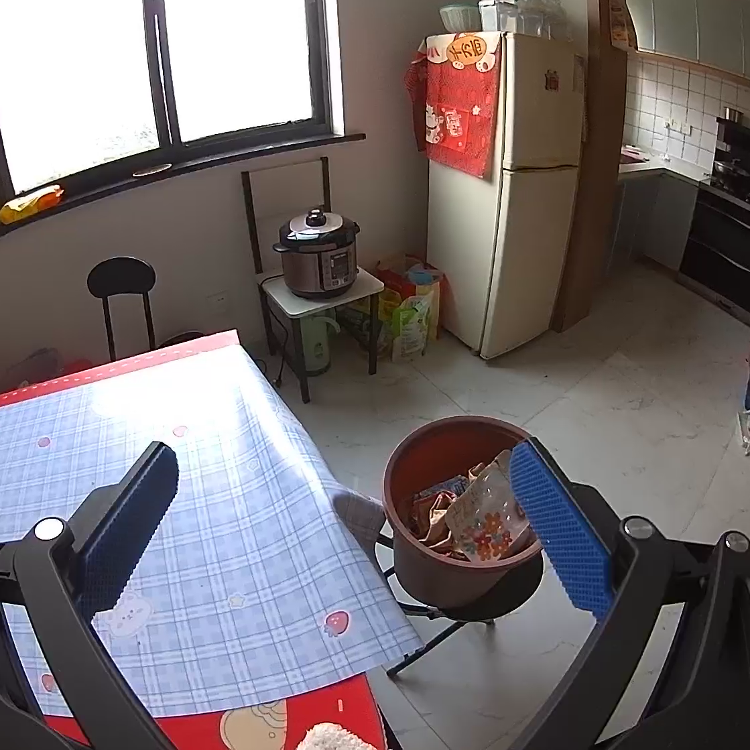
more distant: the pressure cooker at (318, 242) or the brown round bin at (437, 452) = pressure cooker
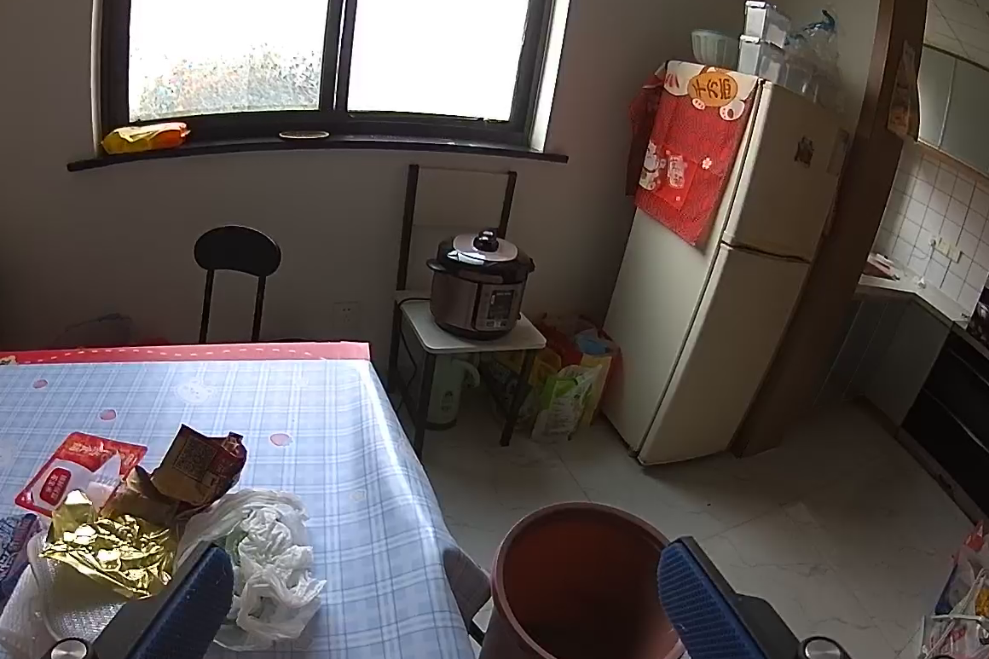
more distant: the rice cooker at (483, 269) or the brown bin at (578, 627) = rice cooker
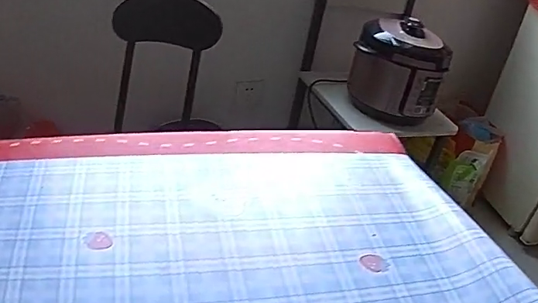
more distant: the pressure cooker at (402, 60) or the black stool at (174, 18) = pressure cooker
